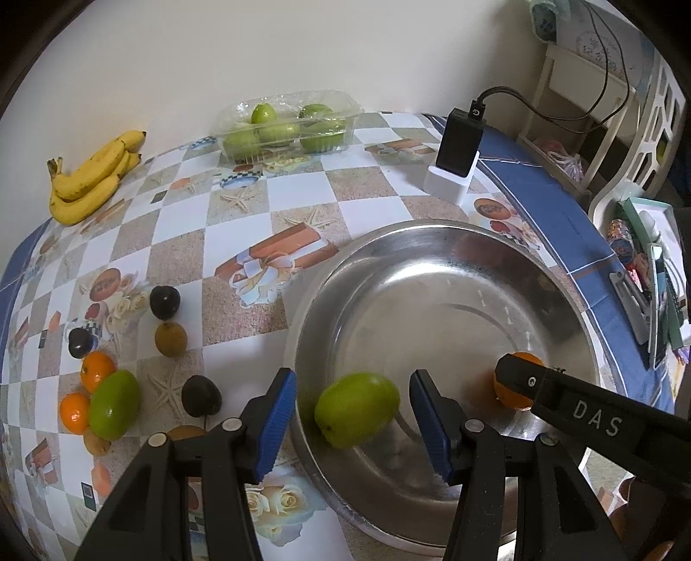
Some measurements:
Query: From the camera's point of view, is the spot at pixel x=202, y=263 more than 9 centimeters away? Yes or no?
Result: yes
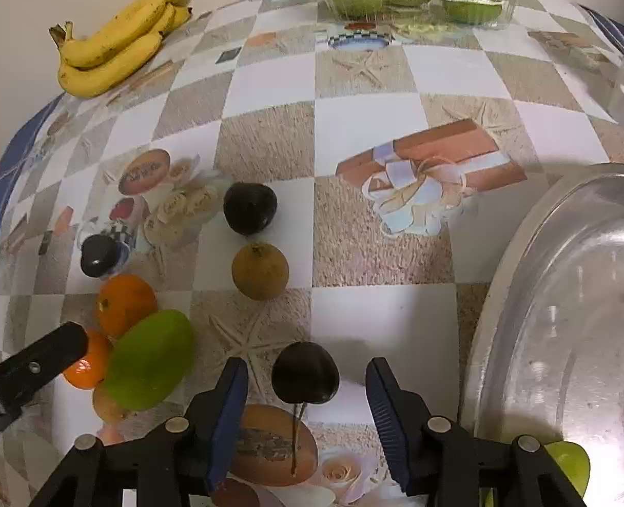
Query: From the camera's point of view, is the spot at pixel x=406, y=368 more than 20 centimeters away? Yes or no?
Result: no
